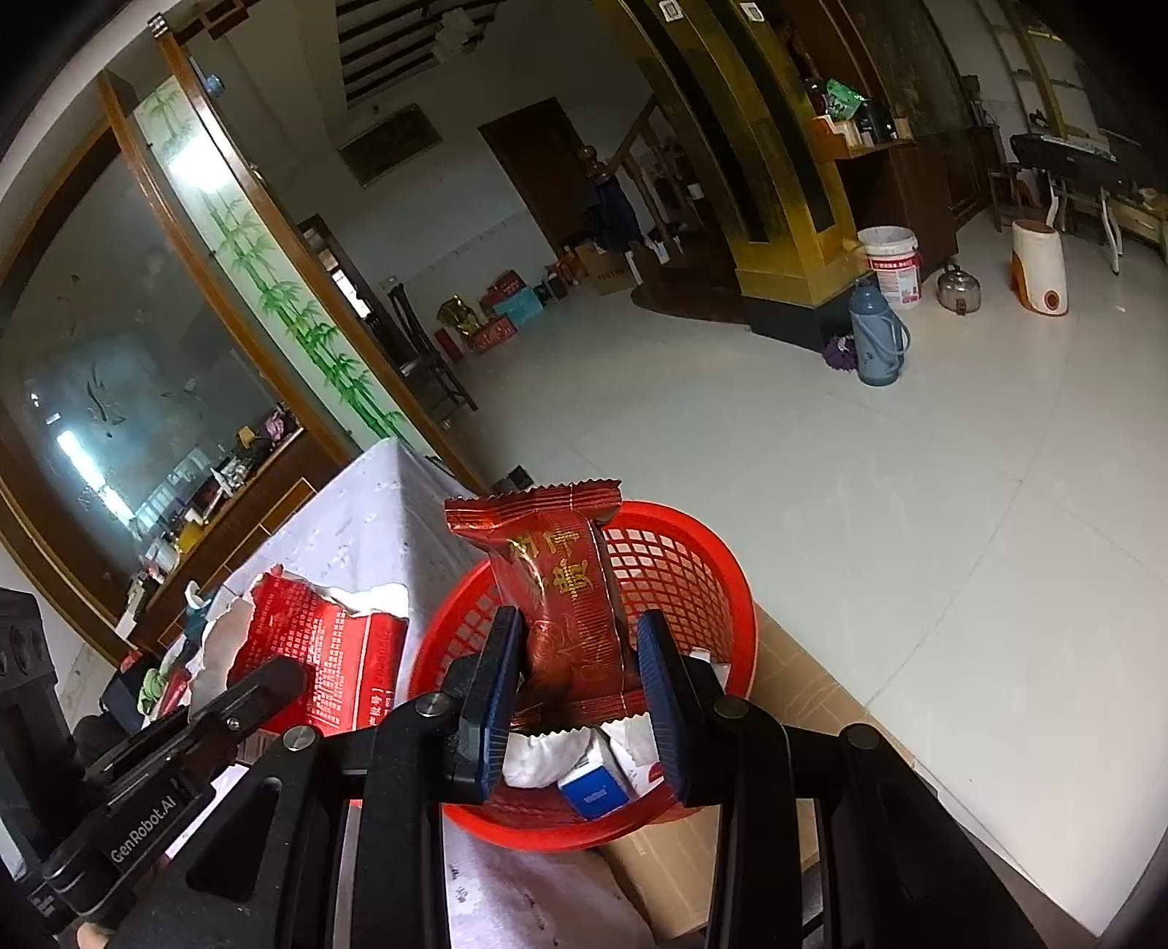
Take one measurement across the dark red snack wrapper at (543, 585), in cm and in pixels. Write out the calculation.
Physical span ≈ 7.0 cm
Edges: (531, 489), (562, 727)
Apparent span = √((562 - 531)² + (727 - 489)²) = 240 px
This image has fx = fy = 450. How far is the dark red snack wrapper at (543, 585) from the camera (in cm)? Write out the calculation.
Depth = focal length × physical span / apparent span = 450 × 7.0 / 240 = 13.1 cm
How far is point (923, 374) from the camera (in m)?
1.23
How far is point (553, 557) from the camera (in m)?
0.12
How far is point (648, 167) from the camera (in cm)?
246.0
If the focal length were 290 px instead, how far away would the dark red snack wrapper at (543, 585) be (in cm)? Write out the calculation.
Depth = focal length × physical span / apparent span = 290 × 7.0 / 240 = 8.5 cm
